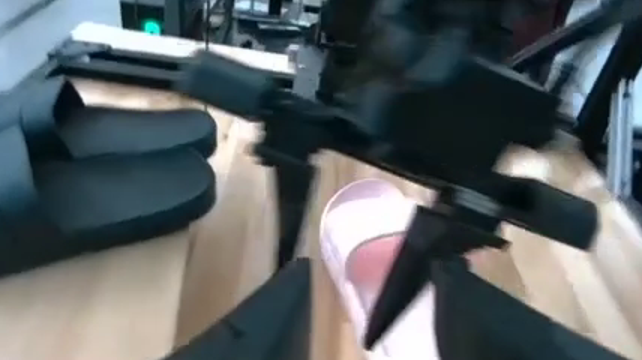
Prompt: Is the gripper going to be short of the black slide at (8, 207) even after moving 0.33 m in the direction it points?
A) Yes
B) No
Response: B)

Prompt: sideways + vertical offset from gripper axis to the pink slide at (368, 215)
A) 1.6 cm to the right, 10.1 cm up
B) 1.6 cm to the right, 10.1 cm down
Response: B)

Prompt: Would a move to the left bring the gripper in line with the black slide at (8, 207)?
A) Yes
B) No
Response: A)

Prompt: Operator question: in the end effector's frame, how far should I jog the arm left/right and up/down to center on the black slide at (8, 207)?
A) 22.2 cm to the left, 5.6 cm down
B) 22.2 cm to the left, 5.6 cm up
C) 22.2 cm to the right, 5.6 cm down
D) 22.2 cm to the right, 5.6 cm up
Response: A)

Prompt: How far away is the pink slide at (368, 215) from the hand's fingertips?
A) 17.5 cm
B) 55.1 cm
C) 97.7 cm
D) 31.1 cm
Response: D)

